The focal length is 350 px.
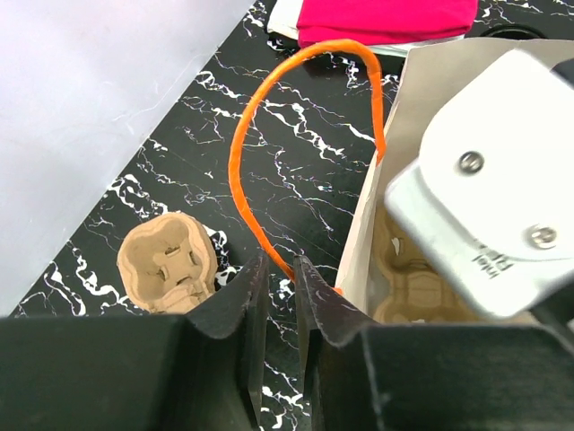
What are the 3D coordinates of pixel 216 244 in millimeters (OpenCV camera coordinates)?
(-96, 35, 471)

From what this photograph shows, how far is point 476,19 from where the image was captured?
0.493 m

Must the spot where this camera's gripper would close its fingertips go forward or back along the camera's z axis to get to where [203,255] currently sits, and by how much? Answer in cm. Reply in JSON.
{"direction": "forward", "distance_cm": 24.6}

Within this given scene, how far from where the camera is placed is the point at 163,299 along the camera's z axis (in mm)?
393

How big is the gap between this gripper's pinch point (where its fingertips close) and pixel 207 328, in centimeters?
7.8

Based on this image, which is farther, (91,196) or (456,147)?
(91,196)

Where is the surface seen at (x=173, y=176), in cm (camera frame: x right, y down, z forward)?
(-17.0, -6.3, 51.7)

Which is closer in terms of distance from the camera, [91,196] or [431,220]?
[431,220]

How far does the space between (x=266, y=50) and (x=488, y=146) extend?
543mm

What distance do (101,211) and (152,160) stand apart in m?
0.108

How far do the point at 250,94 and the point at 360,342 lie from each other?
537mm

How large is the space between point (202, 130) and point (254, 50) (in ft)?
0.516

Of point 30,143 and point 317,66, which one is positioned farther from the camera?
point 317,66

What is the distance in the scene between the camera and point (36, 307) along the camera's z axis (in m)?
0.498

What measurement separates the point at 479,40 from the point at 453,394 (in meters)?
0.214

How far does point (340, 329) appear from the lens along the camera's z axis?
74 mm

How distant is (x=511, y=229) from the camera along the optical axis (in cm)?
7.4

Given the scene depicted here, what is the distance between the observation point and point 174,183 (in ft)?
1.682

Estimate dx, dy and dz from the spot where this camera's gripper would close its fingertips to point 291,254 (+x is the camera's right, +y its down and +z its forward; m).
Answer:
(0.007, 0.026, 0.297)

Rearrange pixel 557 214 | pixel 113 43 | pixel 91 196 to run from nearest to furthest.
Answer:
pixel 557 214
pixel 113 43
pixel 91 196

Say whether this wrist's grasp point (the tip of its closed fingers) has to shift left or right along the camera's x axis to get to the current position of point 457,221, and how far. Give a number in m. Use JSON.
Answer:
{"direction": "right", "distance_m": 0.041}

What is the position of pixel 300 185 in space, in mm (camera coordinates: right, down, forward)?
(17, -45, 472)

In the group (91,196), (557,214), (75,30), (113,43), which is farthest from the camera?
(91,196)

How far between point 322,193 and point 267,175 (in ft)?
0.268

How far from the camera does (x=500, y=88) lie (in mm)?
76

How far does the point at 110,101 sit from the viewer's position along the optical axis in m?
0.464

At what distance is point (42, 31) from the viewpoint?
1.181 feet
